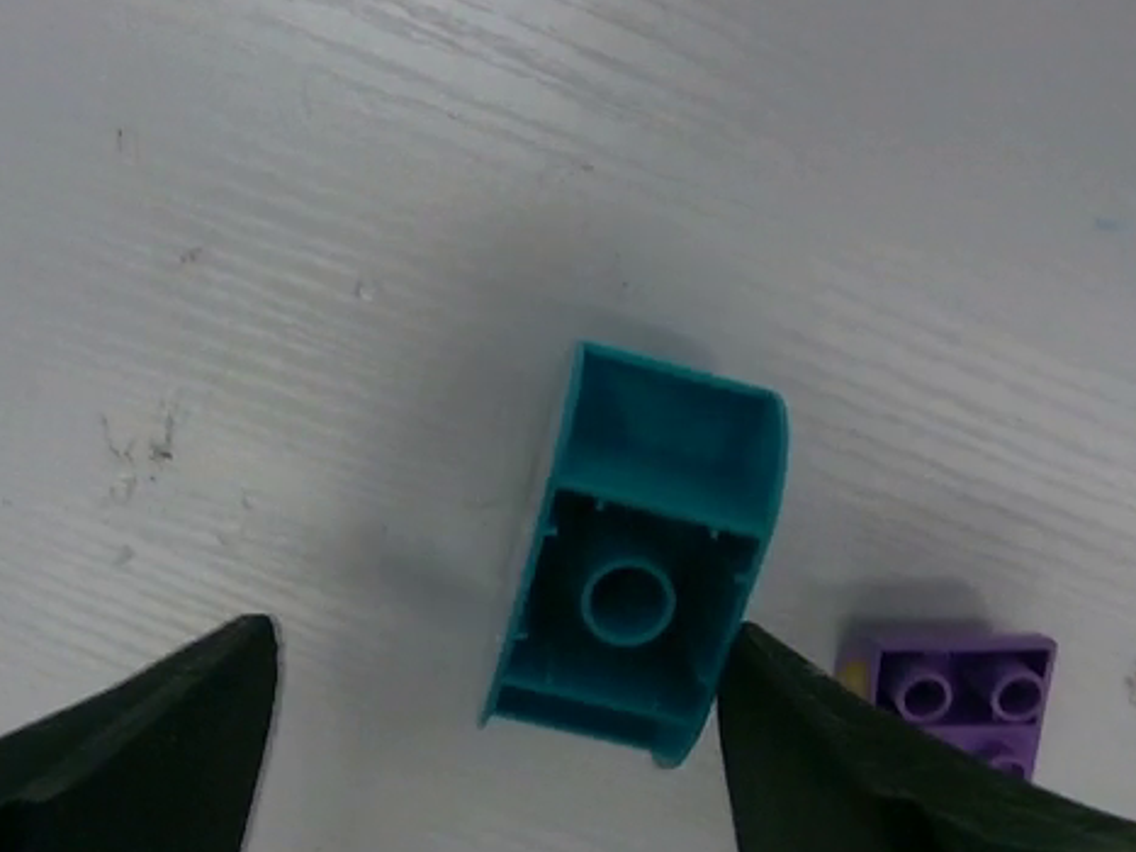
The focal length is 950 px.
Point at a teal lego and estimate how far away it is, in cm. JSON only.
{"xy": [662, 492], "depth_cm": 12.9}
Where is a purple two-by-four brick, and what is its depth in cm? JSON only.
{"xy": [969, 687], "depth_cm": 16.2}
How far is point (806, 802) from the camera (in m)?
0.101
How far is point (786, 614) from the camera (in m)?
0.178
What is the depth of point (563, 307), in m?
0.160
